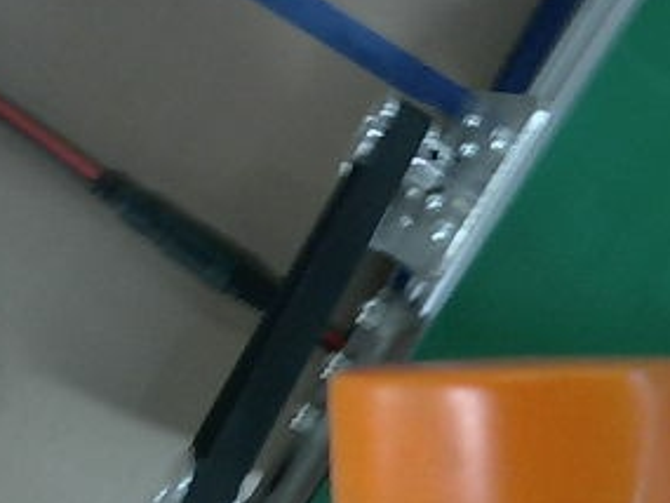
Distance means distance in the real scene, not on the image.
How far is it from the point at (339, 19) over to the point at (436, 426)? Use a full sentence.
Measured point to point, the point at (339, 19) and the point at (436, 426) are 0.200 m apart.
please estimate depth for the point at (193, 466)
Use a full sentence.
Looking through the camera, the point at (193, 466) is about 0.252 m away.
What is the depth value of the point at (436, 426)? Use a full sentence.
The z-distance from the camera to the point at (436, 426) is 0.121 m.
Give me the range from the camera to the point at (581, 487). Use a full sentence.
From the lens, the point at (581, 487) is about 0.117 m away.
What is the depth value of the point at (607, 438)? Use a full sentence.
The image puts the point at (607, 438) at a depth of 0.118 m.
Find the depth of the point at (71, 297). Use a full sentence.
From the viewpoint of this photo, the point at (71, 297) is 0.304 m away.
